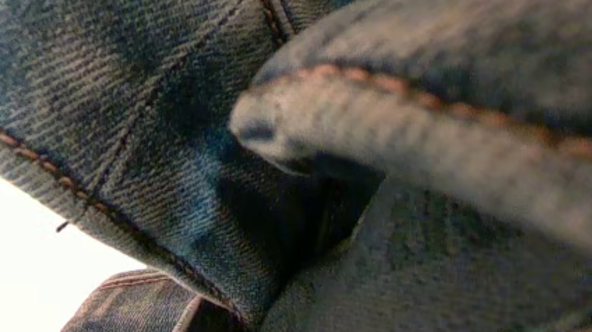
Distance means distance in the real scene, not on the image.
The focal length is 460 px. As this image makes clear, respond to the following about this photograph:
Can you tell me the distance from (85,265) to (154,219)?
27.2 centimetres

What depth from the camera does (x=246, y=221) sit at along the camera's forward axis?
3.47 inches

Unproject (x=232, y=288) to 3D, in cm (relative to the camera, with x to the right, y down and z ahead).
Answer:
(-1.2, 2.3, 8.5)

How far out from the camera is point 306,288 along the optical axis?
0.280ft

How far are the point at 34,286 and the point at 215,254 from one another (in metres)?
0.303

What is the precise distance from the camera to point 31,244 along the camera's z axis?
0.307 meters

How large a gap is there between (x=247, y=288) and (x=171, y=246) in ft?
0.062

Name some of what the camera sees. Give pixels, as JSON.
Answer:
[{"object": "denim", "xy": [374, 133]}]

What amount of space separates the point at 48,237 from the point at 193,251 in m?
0.271

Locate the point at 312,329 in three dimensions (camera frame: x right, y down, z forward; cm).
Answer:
(0.2, 2.4, 6.9)

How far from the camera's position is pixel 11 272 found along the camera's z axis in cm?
31.7

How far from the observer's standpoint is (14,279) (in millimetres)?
319

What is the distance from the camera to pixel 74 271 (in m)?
0.315

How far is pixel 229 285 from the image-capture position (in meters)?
0.088

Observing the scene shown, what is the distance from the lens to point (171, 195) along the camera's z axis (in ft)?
0.257
